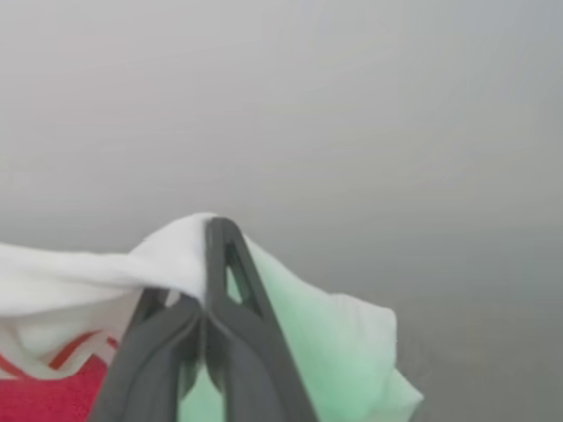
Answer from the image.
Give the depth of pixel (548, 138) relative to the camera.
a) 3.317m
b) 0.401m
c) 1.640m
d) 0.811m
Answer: b
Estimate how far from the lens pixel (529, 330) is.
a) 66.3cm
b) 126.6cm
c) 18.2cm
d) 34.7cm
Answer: d
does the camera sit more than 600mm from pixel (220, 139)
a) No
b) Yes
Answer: a
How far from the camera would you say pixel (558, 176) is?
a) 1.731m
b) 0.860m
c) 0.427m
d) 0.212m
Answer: c
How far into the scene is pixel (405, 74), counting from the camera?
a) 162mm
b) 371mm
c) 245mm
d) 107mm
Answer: b
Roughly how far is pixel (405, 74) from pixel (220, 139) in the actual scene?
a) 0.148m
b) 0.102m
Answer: a
